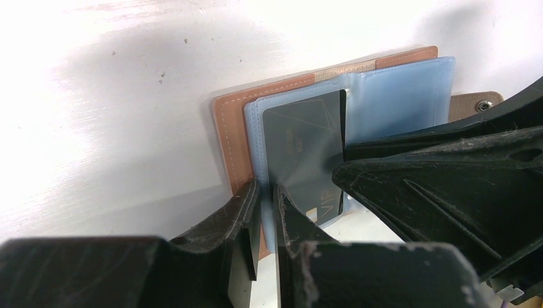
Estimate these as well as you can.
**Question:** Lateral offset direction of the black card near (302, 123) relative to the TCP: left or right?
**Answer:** Right, I think.

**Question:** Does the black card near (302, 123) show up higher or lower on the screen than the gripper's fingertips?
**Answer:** In the image, the black card near (302, 123) appears higher than the gripper's fingertips.

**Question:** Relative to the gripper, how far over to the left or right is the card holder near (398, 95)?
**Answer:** Should be 8.0 cm to the right.

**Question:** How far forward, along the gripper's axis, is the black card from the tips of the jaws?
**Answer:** 2.7 cm.

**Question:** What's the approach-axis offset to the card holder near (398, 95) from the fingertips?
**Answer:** Approx. 5.7 cm.

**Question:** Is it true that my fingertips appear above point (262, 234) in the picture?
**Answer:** Yes.

